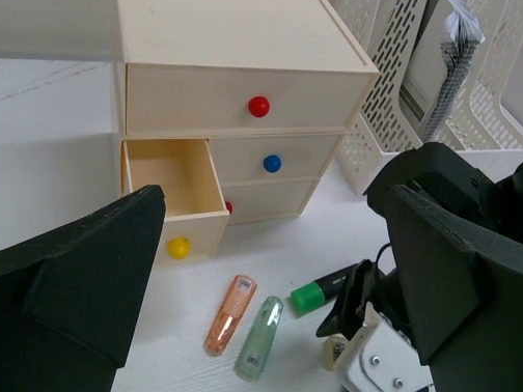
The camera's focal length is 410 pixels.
Is the drawer box near (174, 164) located at a straight-line distance of at most 18 centimeters from the gripper's fingertips? Return JSON.
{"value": false}
Would moving right or moving left take the gripper away from the yellow knob near (179, 246)? Return JSON.
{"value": "right"}
Considering only the image's vertical axis, to reach the yellow knob near (179, 246), which way does the green highlighter near (250, 363) need to move? Return JSON.
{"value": "up"}
